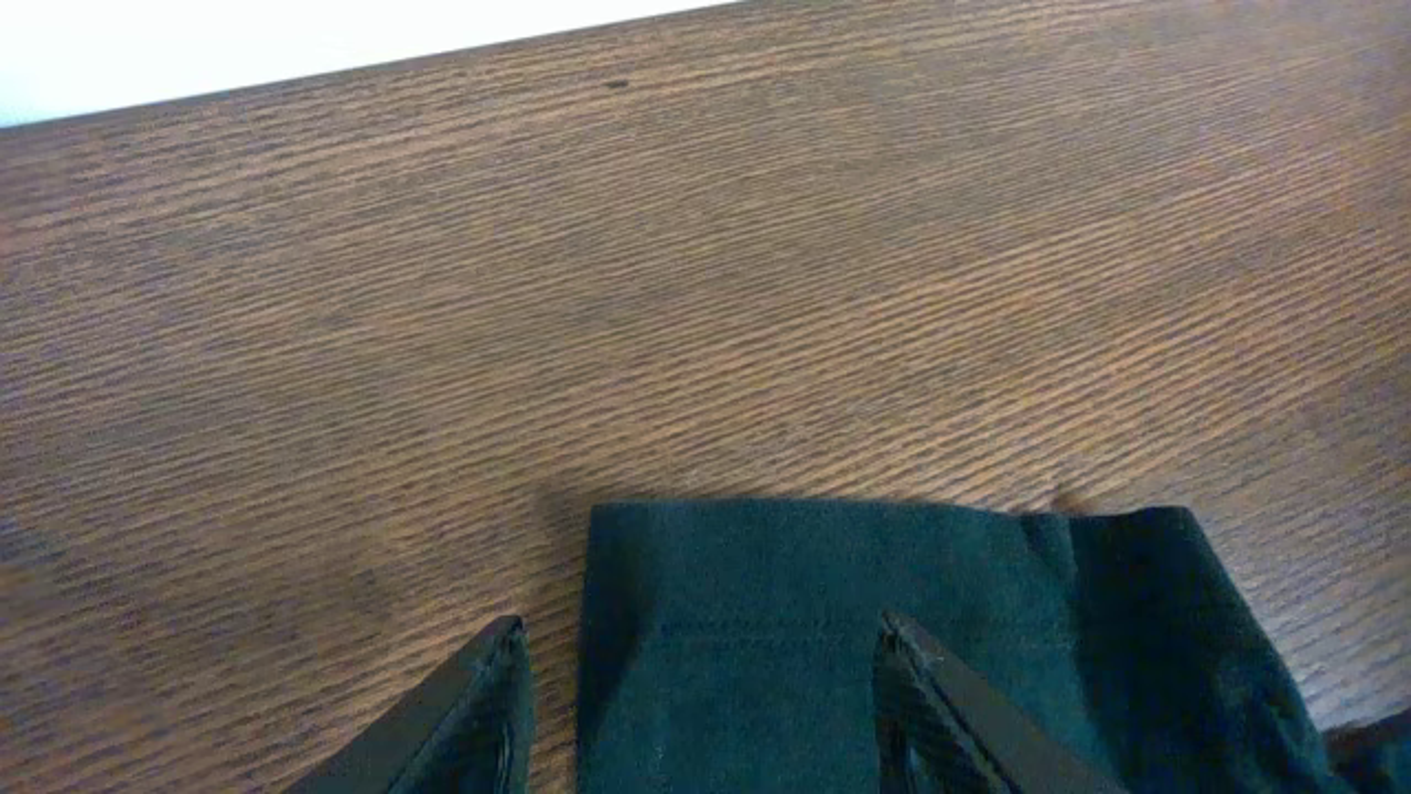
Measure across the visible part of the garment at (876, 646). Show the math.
Actual span ≈ 13.2 cm
Endpoints: (580, 647), (1268, 645)
Span in pixels = √((1268 − 580)² + (647 − 645)²) = 688 px
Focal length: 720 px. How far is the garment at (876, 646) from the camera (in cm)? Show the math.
Depth = focal length × actual span / span in pixels = 720 × 13.2 / 688 = 13.8 cm
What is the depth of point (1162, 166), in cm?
19.6
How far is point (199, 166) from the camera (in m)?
0.15
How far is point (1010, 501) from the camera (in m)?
0.15
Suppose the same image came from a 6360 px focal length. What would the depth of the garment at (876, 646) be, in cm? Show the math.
Depth = focal length × actual span / span in pixels = 6360 × 13.2 / 688 = 122.0 cm
